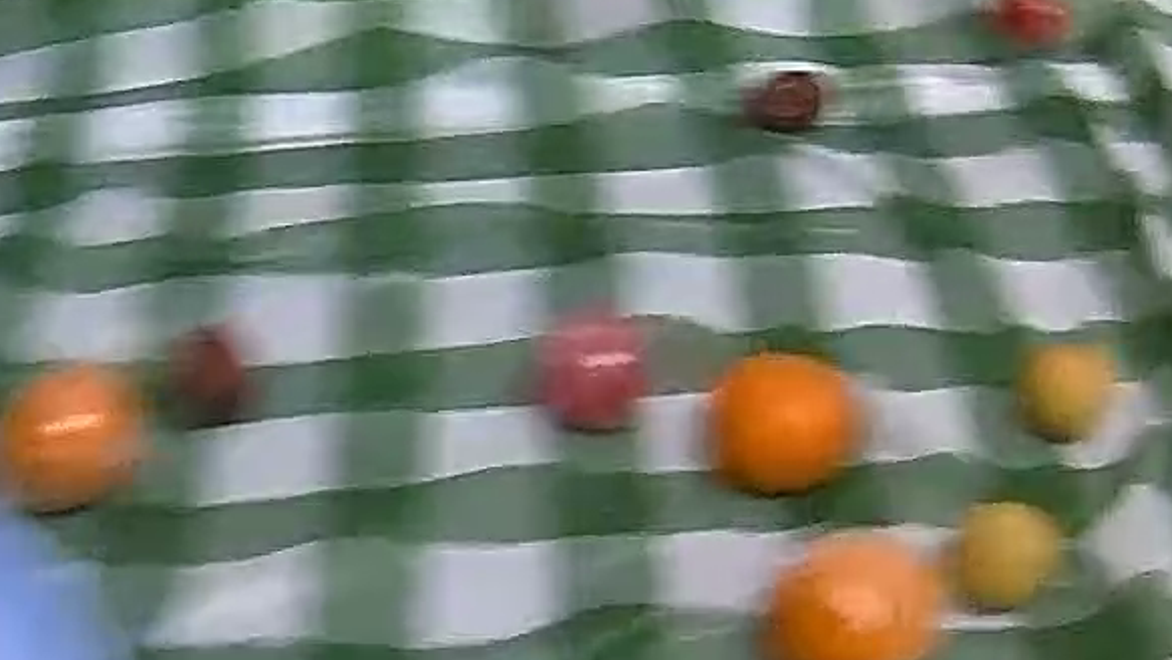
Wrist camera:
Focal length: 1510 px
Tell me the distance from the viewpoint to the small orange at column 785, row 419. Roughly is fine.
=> 38 centimetres
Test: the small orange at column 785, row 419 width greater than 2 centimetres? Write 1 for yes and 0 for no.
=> 1
